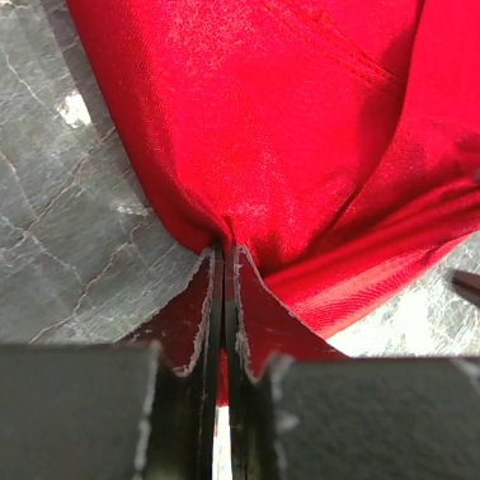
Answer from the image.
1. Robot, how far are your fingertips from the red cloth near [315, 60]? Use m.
about 0.072 metres
